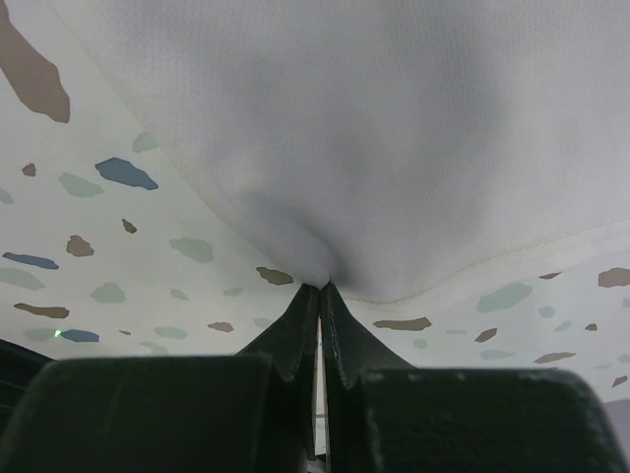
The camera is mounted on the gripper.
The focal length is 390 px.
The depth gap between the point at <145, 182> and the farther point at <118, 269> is 3 cm.
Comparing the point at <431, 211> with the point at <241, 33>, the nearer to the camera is the point at <241, 33>.
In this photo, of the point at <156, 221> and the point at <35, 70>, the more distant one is the point at <156, 221>.
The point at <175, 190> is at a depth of 11 cm.
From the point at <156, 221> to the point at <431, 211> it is 9 cm.
